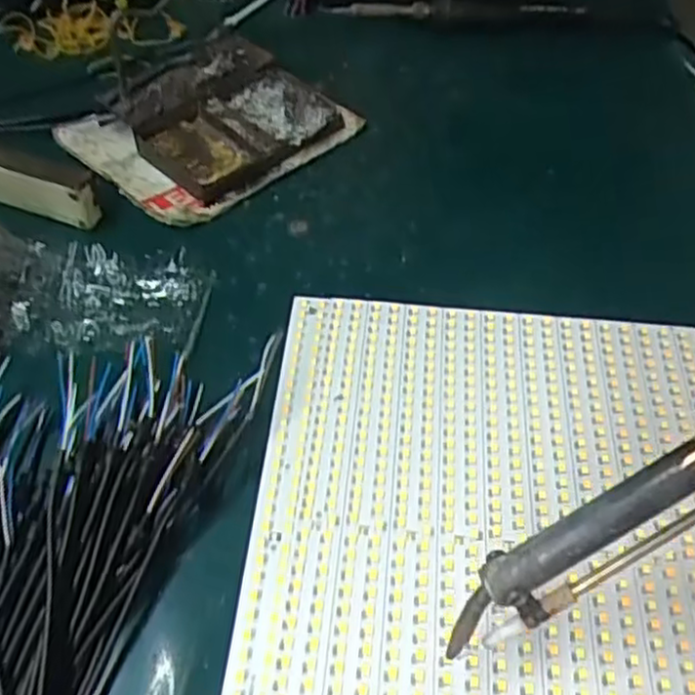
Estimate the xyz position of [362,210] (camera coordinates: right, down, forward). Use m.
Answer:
(0.008, -0.077, 0.408)

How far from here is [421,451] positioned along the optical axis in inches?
11.82

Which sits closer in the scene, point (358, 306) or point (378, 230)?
point (358, 306)

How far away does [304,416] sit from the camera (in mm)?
311

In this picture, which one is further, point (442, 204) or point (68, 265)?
point (442, 204)

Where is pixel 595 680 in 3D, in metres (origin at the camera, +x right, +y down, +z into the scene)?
(0.083, 0.111, 0.243)

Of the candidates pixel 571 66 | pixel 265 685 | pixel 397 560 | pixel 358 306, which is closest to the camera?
pixel 265 685

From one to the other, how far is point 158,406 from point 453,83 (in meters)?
0.316

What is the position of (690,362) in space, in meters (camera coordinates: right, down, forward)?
(0.156, 0.007, 0.331)

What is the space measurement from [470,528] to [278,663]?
0.086 metres

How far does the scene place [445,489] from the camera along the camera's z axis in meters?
0.289

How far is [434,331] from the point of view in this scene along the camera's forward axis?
0.342 meters

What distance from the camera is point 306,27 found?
20.23 inches

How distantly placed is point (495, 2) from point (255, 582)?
43.6cm

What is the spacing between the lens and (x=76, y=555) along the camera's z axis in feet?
0.814

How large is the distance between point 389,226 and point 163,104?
0.152 m

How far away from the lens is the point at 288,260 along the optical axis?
378 mm

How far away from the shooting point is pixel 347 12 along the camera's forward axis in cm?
52.9

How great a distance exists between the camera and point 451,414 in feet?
1.022

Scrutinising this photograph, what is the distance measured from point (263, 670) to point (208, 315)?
0.550 ft

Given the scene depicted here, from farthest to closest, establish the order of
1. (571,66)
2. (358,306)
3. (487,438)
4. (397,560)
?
(571,66)
(358,306)
(487,438)
(397,560)

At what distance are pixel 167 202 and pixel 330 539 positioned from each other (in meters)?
0.215

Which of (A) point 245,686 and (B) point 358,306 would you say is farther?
(B) point 358,306
